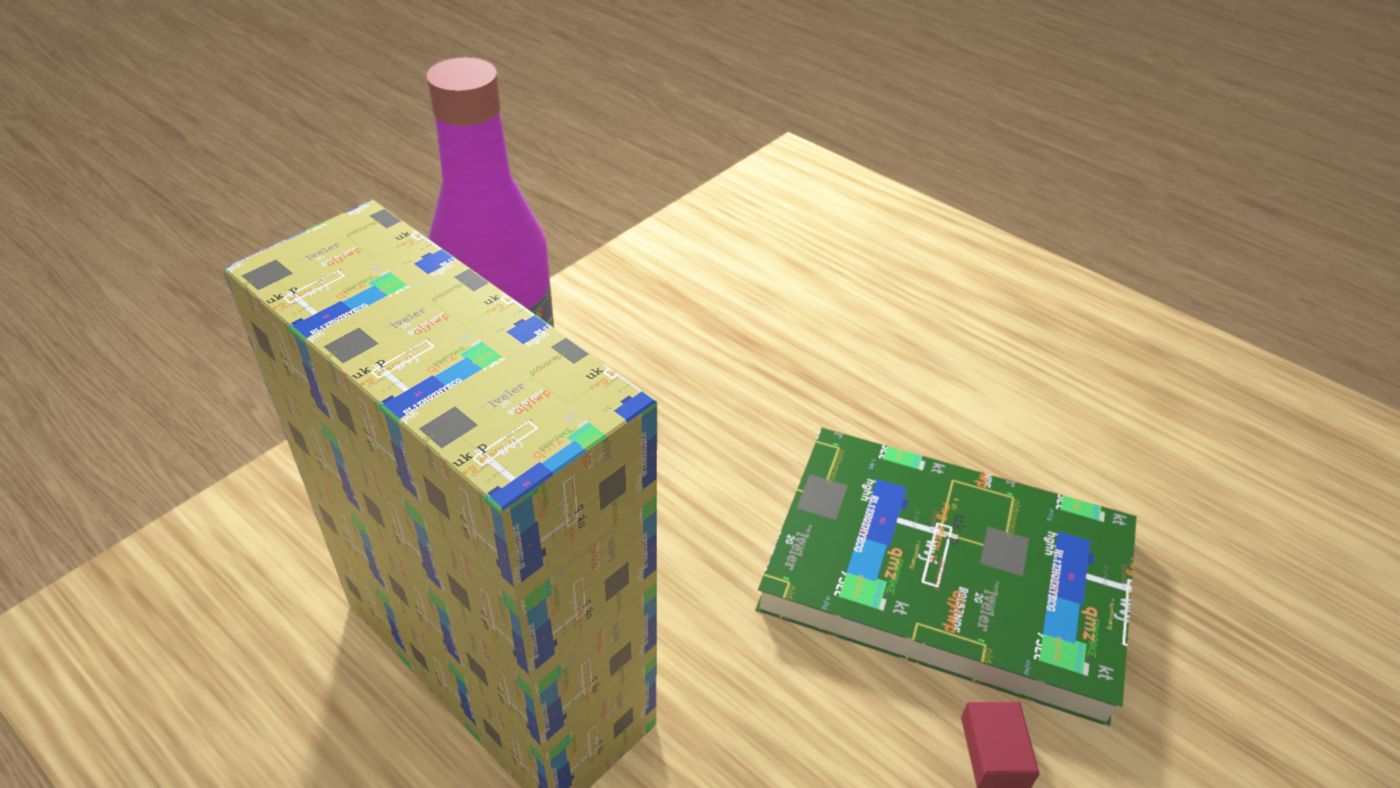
**Camera-to-spot at [681, 194] range? Report lengths in inches. A rough figure will do.**
roughly 86 inches

**I'm trying to tell which is farther from the camera, the box @ [469, 487] or the block @ [999, 745].**
the block

**The book @ [958, 573] farther than the spot at [569, 439] by? Report lengths in inches. A rough figure will do.**
roughly 8 inches

